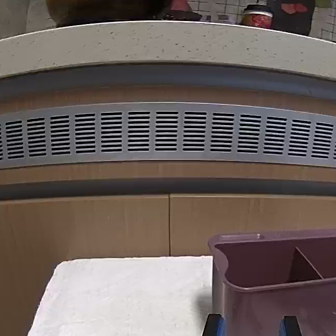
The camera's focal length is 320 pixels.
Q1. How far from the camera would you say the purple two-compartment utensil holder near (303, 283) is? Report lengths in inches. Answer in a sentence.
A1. Seen from the camera, the purple two-compartment utensil holder near (303, 283) lies at a depth of 9.2 in.

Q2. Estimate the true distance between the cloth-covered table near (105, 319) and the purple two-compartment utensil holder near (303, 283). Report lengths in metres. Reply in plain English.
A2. Straight-line distance, the cloth-covered table near (105, 319) to the purple two-compartment utensil holder near (303, 283): 0.230 m.

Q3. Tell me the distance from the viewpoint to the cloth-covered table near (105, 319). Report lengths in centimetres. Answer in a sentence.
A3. From the viewpoint of this photo, the cloth-covered table near (105, 319) is 33.5 cm away.

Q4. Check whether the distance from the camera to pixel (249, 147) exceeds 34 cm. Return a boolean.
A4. true

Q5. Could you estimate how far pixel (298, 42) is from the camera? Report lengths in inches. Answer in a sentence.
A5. The distance from the camera to pixel (298, 42) is 14.6 in.

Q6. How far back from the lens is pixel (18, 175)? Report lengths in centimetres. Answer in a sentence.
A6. Measured from the camera, pixel (18, 175) is 44.5 cm away.

